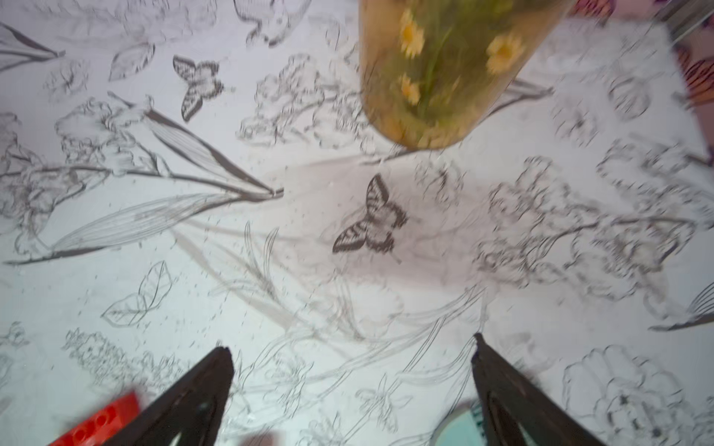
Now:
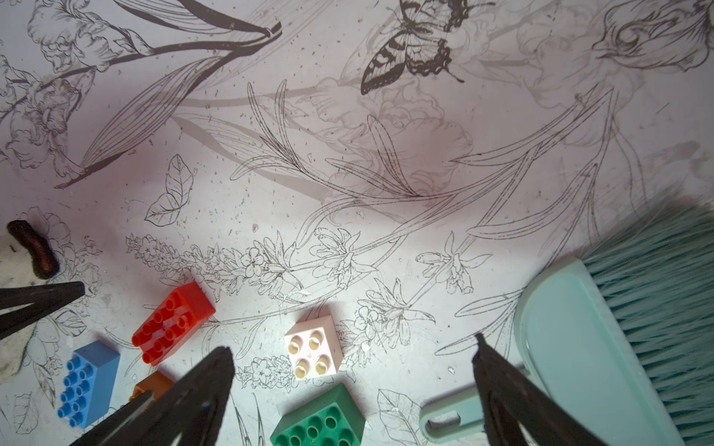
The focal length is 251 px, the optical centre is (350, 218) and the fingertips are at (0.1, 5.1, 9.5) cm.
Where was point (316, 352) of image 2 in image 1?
out of view
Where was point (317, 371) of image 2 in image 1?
out of view
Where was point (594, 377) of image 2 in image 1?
out of view
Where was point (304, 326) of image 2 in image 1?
out of view
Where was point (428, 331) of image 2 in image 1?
out of view
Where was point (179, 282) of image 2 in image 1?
[114, 391]
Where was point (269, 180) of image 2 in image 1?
[244, 302]
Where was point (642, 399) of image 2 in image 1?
out of view
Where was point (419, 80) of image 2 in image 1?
[372, 253]
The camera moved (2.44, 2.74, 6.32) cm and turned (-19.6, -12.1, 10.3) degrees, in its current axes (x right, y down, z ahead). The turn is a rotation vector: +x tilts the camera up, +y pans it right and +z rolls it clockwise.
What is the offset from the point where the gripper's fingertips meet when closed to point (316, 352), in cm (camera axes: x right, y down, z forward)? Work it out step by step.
Match in image 1: out of view, so can't triangulate
Estimated depth ≈ 17.4 cm
Right of the camera ≈ -2.4 cm
Down from the camera ≈ 8.7 cm
Offset = (right, down, depth) - fingertips = (-2.4, 8.7, 17.4) - (0.1, 5.1, 9.5) = (-2.5, 3.6, 7.9) cm
Would closing now pinch that exact spot? no
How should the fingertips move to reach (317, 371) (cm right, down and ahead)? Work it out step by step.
Match in image 1: out of view, so can't triangulate
Estimated depth ≈ 17.1 cm
Right of the camera ≈ -2.3 cm
Down from the camera ≈ 9.8 cm
Offset = (right, down, depth) - fingertips = (-2.3, 9.8, 17.1) - (0.1, 5.1, 9.5) = (-2.4, 4.7, 7.6) cm
Would closing now pinch that exact spot? no
